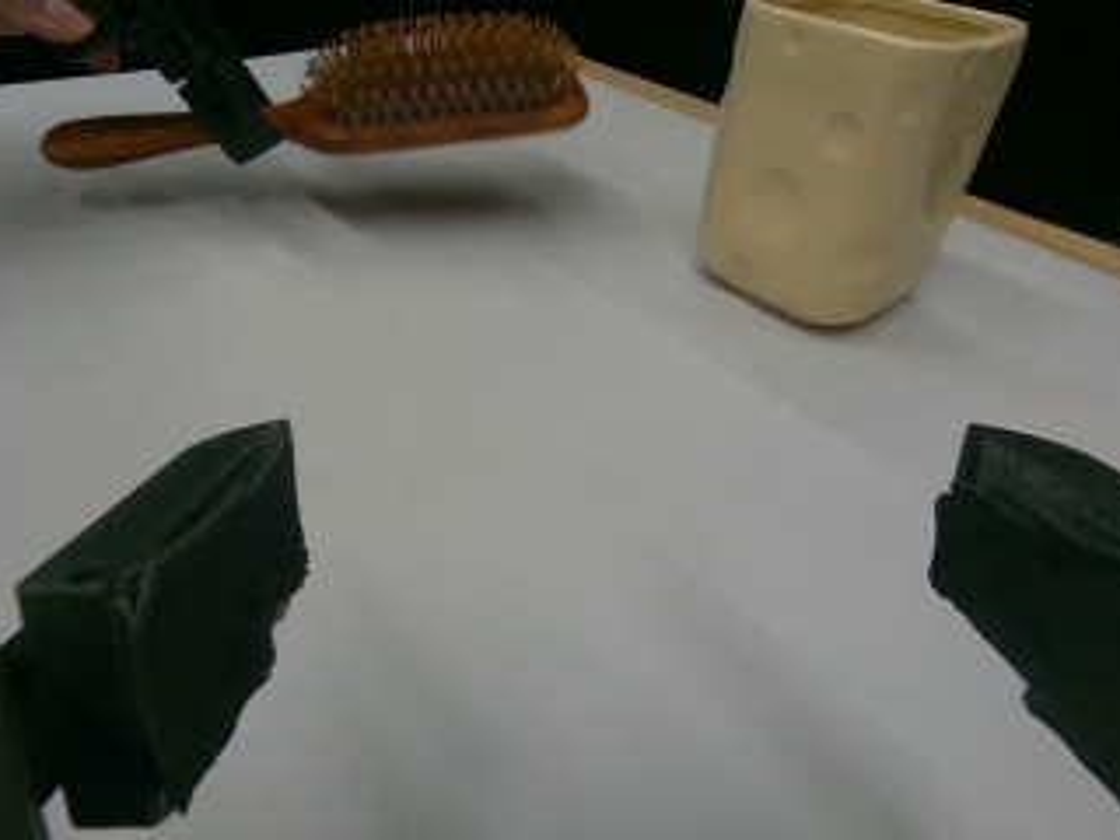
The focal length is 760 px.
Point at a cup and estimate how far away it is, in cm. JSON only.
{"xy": [869, 78], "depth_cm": 24.7}
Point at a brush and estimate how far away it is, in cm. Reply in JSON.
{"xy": [432, 78], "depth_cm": 31.8}
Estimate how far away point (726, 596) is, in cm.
20.4
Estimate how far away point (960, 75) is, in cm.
24.5
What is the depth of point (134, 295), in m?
0.301
